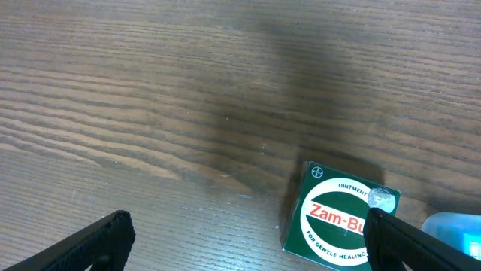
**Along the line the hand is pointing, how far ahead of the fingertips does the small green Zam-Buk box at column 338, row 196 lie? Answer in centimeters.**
approximately 5.9 cm

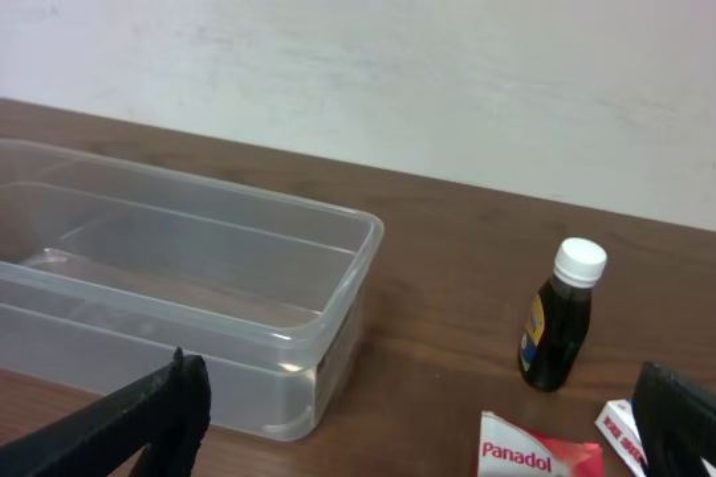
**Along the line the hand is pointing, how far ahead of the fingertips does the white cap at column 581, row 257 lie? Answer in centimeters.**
approximately 16.9 cm

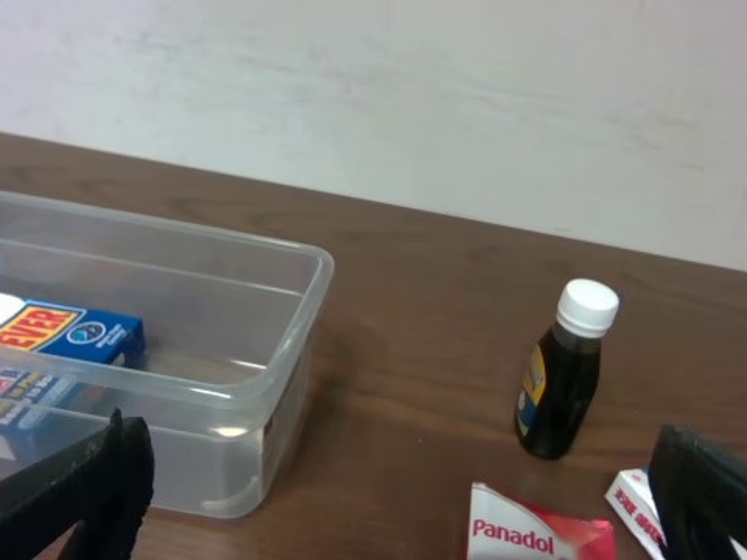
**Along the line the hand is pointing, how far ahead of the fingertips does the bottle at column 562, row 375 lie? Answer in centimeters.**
approximately 16.7 cm

